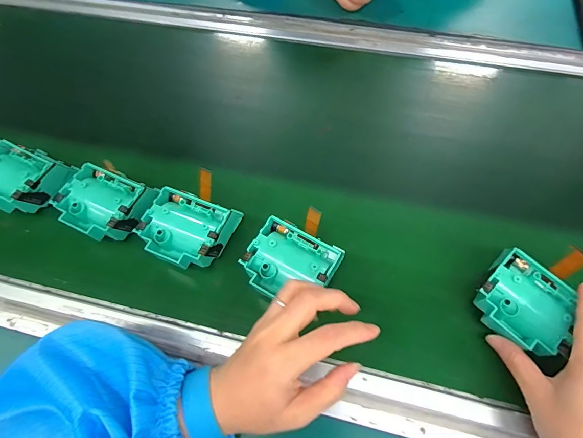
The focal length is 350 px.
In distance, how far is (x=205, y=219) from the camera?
1.071 ft

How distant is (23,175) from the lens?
36.7 centimetres

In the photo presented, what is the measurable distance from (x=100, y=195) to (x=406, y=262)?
31.1cm

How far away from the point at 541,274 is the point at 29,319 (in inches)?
18.19

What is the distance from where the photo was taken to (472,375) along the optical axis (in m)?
0.294

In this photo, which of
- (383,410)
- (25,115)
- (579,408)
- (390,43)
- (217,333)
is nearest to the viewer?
(579,408)

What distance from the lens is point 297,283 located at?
25.1 centimetres

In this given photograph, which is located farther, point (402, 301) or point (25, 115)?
point (25, 115)

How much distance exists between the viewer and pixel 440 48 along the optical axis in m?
0.476

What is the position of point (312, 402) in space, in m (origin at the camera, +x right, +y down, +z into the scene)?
(0.014, 0.122, 0.230)

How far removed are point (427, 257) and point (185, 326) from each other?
0.244m

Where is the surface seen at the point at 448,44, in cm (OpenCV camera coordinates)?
(21.9, -24.2, 47.5)

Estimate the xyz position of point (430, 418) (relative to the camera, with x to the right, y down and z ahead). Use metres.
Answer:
(0.111, 0.158, 0.274)

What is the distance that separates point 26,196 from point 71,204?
0.193 feet

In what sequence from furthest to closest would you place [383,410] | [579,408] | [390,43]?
[390,43], [383,410], [579,408]

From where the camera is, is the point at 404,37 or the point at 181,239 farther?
the point at 404,37

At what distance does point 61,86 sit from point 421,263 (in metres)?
0.592

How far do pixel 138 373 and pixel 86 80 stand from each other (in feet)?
1.518

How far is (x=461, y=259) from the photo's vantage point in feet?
1.109

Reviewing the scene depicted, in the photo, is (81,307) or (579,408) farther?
(81,307)

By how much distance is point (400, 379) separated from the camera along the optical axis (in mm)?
291

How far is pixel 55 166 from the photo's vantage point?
1.221 ft

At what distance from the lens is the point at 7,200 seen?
0.349 meters
